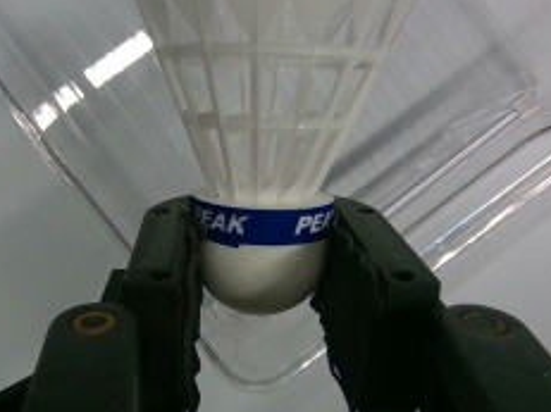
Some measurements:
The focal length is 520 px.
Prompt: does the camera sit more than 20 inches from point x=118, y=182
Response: no

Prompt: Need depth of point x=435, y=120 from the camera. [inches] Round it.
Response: 8 inches

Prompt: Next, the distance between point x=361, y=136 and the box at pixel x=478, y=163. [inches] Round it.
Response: 2 inches

